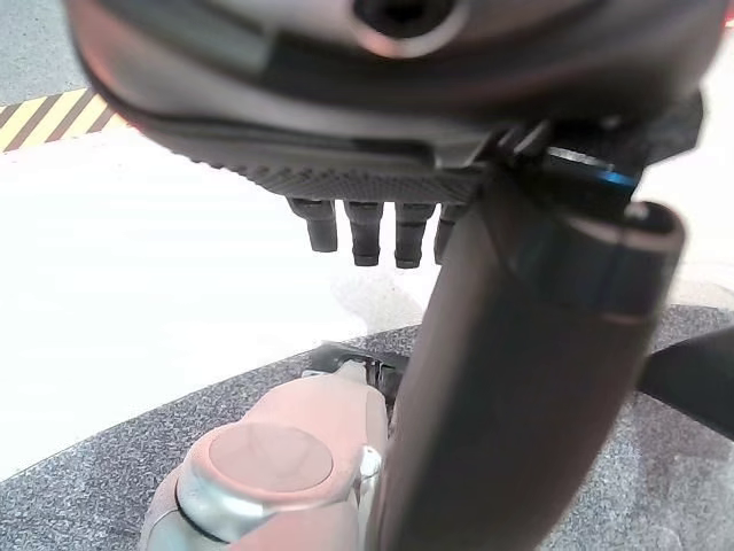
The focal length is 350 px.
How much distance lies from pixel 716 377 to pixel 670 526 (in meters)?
0.265

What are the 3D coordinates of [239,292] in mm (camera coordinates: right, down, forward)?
(-212, 5, 507)

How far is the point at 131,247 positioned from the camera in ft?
1.656

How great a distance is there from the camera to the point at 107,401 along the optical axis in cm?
46.3

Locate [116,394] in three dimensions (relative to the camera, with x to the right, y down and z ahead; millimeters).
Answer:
(-359, 140, 466)

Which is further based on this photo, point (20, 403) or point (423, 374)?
point (20, 403)

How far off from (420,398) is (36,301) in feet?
2.086

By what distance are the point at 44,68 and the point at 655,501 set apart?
3.747ft

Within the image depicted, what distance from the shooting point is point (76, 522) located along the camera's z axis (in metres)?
0.431

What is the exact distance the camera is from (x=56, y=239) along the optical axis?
19.50 inches

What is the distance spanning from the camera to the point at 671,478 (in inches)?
20.35

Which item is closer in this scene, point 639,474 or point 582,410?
point 582,410

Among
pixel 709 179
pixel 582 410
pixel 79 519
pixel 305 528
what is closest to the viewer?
pixel 582 410

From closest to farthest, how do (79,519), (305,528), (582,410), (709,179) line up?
(582,410)
(305,528)
(79,519)
(709,179)

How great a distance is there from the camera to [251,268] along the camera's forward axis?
51.3 cm

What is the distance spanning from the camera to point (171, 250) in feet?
1.669

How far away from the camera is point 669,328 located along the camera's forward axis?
21.92 inches

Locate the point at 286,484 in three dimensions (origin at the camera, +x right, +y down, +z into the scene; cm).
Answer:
(-4.3, 8.5, 15.2)

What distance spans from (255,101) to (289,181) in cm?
2.5

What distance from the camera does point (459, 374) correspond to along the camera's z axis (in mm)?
61

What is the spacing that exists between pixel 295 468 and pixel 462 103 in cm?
16.6

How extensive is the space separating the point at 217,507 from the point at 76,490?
0.467m

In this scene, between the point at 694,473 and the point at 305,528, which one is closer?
the point at 305,528
